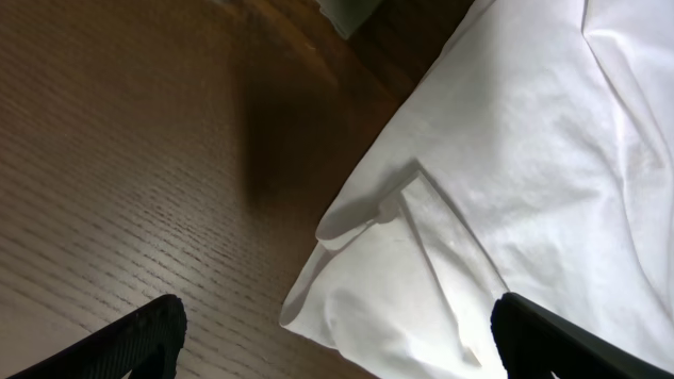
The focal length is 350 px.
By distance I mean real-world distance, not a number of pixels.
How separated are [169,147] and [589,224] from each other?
270 mm

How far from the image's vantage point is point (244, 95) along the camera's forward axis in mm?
182

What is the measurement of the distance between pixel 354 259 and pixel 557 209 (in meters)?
0.14

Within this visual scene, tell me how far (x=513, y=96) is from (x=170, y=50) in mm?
198

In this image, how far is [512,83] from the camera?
21.3 centimetres

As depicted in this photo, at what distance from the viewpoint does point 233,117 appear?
182 mm

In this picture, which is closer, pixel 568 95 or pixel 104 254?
pixel 104 254

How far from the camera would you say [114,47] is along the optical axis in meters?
0.17

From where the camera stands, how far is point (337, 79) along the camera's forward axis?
0.628ft

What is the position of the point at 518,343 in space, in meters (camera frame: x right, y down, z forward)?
(0.045, 0.038, 0.084)

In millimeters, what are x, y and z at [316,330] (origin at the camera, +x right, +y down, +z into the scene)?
(-12, 84, 205)

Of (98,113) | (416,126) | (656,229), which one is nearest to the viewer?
(98,113)

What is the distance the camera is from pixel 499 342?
0.306 ft

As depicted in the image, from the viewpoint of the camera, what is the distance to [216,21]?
0.17 meters

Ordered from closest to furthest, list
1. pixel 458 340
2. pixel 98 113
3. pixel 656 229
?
1. pixel 98 113
2. pixel 458 340
3. pixel 656 229

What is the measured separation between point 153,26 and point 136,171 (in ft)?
0.24

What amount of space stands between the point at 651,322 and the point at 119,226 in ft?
1.21

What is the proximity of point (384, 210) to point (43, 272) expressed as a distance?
181 mm

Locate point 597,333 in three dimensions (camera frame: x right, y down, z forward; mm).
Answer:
(191, 106, 248)

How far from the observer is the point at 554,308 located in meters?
0.24

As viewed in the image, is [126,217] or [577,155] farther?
[577,155]

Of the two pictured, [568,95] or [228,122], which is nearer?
[228,122]

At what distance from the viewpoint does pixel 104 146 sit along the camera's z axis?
0.17 metres
